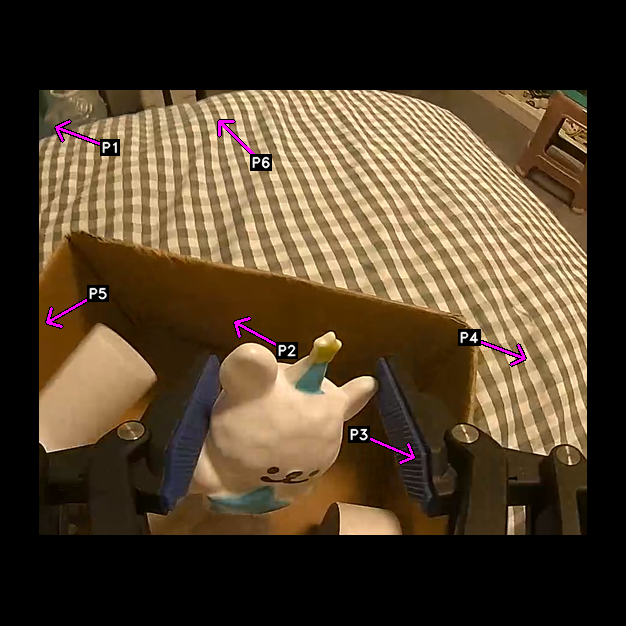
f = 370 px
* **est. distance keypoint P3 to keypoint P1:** 179 cm.
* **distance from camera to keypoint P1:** 118 cm.
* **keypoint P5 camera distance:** 18 cm.
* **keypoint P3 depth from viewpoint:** 8 cm.
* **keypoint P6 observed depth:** 42 cm.
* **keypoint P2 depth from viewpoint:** 22 cm.
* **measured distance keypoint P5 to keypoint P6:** 36 cm.
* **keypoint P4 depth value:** 26 cm.
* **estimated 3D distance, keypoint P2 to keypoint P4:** 22 cm.
